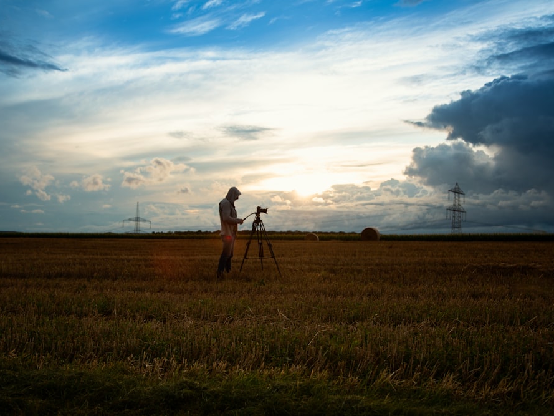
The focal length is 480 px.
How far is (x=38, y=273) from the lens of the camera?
678 inches

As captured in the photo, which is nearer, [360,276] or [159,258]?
[360,276]

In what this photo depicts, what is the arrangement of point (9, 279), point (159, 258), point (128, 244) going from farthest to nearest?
point (128, 244) → point (159, 258) → point (9, 279)

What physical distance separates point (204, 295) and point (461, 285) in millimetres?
7928

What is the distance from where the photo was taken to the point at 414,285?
1489 cm

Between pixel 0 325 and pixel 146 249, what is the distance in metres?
28.4

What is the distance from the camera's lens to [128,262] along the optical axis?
69.3 feet

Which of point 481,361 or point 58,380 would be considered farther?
point 481,361

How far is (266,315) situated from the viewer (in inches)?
378

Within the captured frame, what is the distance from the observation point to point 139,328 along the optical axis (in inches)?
322

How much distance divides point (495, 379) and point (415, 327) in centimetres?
257

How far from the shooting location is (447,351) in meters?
7.06

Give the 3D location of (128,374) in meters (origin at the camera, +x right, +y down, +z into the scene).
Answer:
(-1.89, 2.12, 6.06)

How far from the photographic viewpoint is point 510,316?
33.2 ft

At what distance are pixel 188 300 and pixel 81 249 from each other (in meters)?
25.5

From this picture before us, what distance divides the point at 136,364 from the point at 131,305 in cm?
418

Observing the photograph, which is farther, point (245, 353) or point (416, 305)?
point (416, 305)

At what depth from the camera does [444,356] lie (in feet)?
22.6

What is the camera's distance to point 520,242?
50.1 metres

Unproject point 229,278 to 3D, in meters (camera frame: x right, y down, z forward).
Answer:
(-1.58, 2.33, 15.77)

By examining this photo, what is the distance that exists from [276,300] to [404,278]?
22.5ft

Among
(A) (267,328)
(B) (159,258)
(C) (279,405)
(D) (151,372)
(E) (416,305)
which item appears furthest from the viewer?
(B) (159,258)

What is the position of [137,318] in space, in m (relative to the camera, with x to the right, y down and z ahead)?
(-2.77, 2.19, 9.44)
